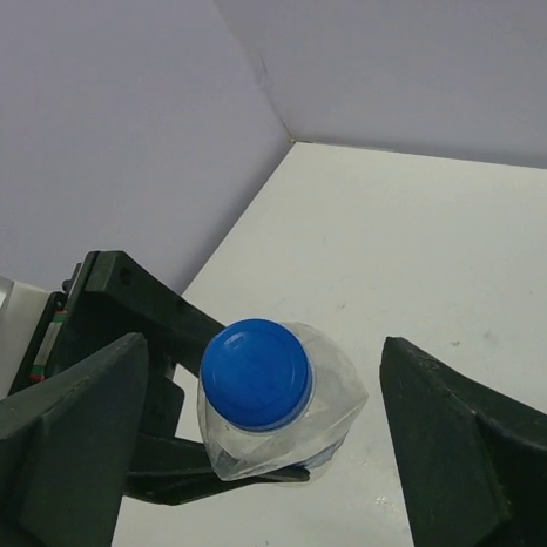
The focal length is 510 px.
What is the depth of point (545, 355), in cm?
53.3
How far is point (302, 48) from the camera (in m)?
0.761
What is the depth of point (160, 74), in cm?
75.0
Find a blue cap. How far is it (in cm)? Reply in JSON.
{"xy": [254, 364], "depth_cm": 14.3}
